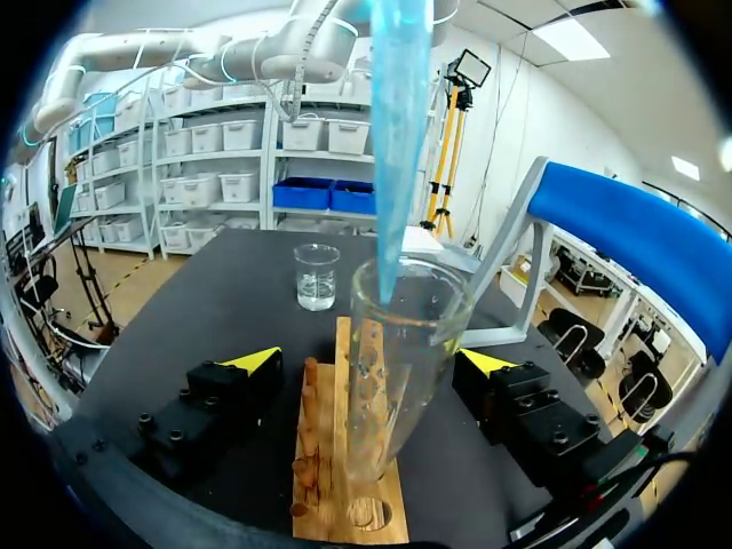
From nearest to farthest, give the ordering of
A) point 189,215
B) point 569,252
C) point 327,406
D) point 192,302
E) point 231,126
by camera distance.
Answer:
point 327,406 → point 192,302 → point 231,126 → point 189,215 → point 569,252

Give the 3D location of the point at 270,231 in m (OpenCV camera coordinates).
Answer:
(-0.272, -0.097, 0.609)

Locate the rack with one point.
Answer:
[344, 480]

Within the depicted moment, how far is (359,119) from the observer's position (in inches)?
69.65

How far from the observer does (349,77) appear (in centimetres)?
134.4

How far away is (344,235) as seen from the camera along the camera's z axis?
2.115 ft

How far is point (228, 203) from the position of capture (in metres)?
1.619

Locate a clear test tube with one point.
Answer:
[395, 366]

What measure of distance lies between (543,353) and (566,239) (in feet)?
5.418

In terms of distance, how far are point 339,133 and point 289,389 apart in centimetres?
156.0

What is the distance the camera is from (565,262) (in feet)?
7.660

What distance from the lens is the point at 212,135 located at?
4.468ft

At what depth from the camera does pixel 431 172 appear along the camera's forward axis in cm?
162.9

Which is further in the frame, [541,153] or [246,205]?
[541,153]

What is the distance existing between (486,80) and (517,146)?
2.670 ft

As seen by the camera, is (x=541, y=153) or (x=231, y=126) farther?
(x=541, y=153)

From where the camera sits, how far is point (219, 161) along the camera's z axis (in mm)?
1785

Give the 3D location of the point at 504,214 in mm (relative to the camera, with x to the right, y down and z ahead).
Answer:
(1538, -610, 2424)

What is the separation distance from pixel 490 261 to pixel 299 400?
26.1 cm
